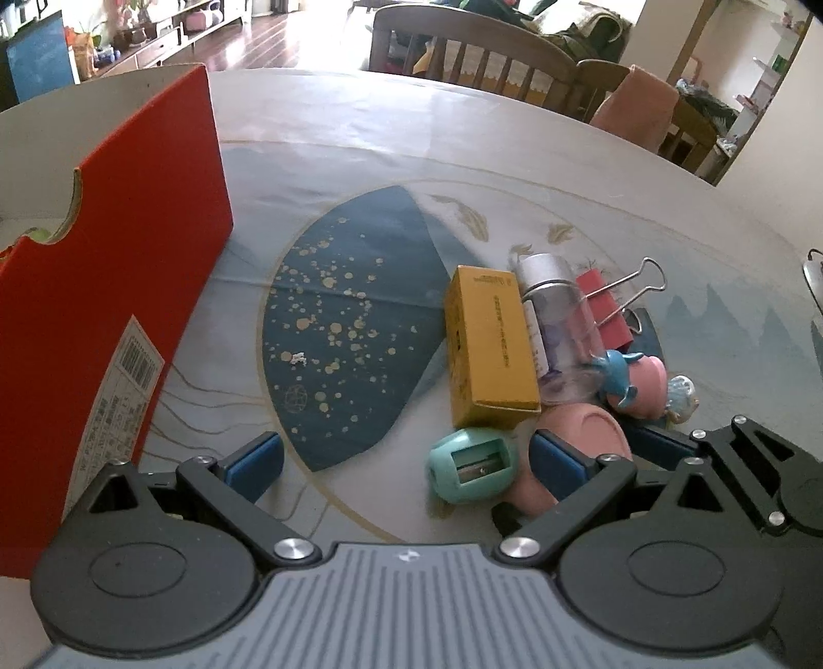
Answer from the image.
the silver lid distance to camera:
18.3 centimeters
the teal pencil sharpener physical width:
3.7 centimeters
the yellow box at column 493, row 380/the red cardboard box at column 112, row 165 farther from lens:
The yellow box
